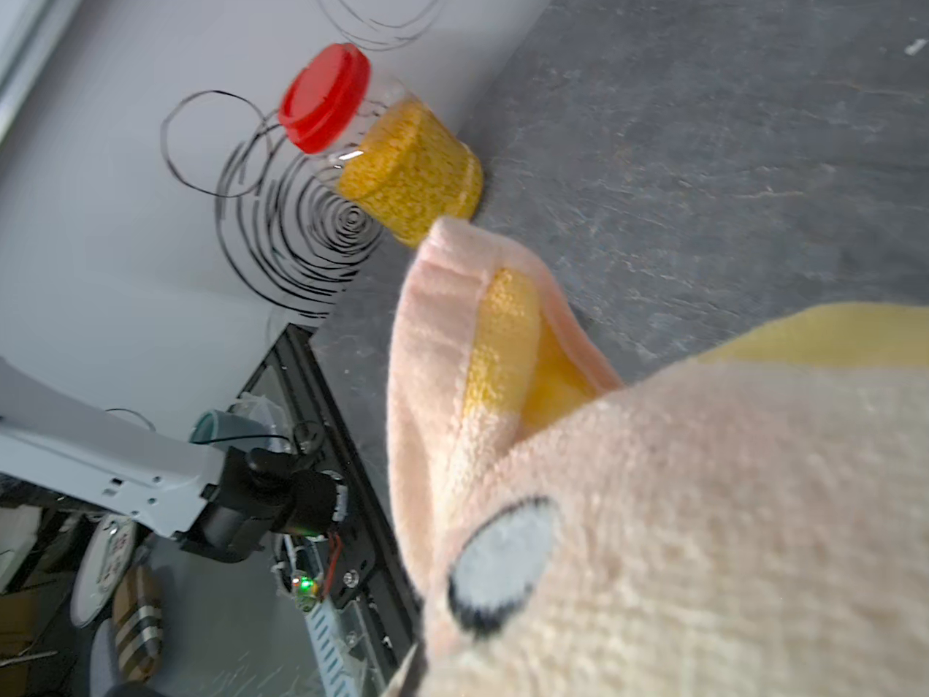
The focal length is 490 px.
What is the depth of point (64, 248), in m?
0.571
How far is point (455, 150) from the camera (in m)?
0.554
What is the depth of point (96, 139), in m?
0.537
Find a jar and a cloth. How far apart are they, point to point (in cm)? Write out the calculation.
Jar: pixel (371, 135), depth ~ 49.5 cm
Cloth: pixel (819, 551), depth ~ 4.6 cm
Gap across the image ~ 25.5 cm
Depth gap = 49.5 - 4.6 = 44.9 cm
Total distance = sqrt(gap across the image**2 + depth gap**2) = sqrt(25.5**2 + 44.9**2) = 51.6 cm
